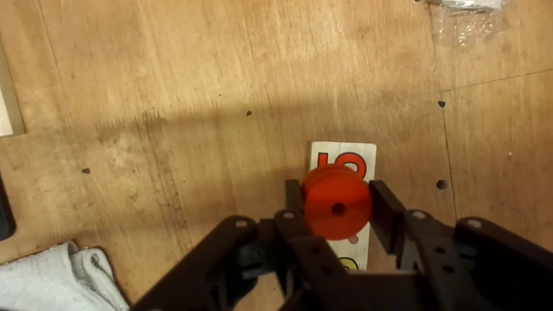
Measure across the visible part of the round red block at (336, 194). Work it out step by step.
Actual size: about 4.0 cm
Opposite edges: (333, 164), (342, 240)
Apparent size = sqrt((342 - 333)^2 + (240 - 164)^2) = 77 px
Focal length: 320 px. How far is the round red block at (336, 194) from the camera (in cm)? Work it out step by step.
Depth = focal length * actual size / apparent size = 320 * 4.0 / 77 = 16.6 cm
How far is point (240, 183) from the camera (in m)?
0.270
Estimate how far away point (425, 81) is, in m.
0.266
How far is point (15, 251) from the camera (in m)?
0.270
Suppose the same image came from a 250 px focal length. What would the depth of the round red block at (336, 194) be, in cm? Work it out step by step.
Depth = focal length * actual size / apparent size = 250 * 4.0 / 77 = 13.0 cm
